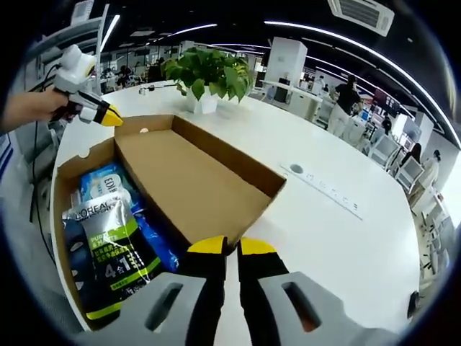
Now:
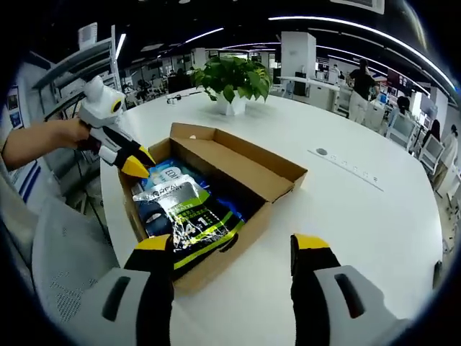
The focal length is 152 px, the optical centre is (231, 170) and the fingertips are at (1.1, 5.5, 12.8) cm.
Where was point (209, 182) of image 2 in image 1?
[144, 204]
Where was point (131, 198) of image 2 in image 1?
[60, 214]
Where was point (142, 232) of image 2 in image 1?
[65, 262]
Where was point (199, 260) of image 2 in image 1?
[116, 315]
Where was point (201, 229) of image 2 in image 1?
[122, 274]
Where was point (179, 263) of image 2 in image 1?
[96, 313]
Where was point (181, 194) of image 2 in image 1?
[109, 218]
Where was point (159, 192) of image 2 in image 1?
[87, 212]
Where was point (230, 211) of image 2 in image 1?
[158, 257]
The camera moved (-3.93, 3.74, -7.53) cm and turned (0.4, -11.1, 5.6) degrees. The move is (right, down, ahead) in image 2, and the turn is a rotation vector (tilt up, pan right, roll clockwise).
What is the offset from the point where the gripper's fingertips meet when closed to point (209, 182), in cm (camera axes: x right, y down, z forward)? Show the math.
Same point in image 1: (144, 204)
Lens distortion: too large to triangulate
Depth by eye: about 27.9 cm
Right of the camera = (x - centre x) * depth / focal length = (209 - 231) * 27.9 / 152 = -4.0 cm
Down from the camera = (y - centre y) * depth / focal length = (182 - 170) * 27.9 / 152 = 2.2 cm
From the fingertips = (right, down, depth) - fingertips = (-4.0, 2.2, 27.9) - (1.1, 5.5, 12.8) = (-5.1, -3.3, 15.1) cm
Between the fingers? no
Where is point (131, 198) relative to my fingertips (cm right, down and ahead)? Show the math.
Same point in image 1: (60, 214)
Lens distortion: too large to triangulate
Depth by eye: about 24.2 cm
Right of the camera: about -19.1 cm
Down from the camera: about 5.4 cm
From the fingertips = (right, down, depth) - fingertips = (-19.1, 5.4, 24.2) - (1.1, 5.5, 12.8) = (-20.2, -0.1, 11.4) cm
Between the fingers? no
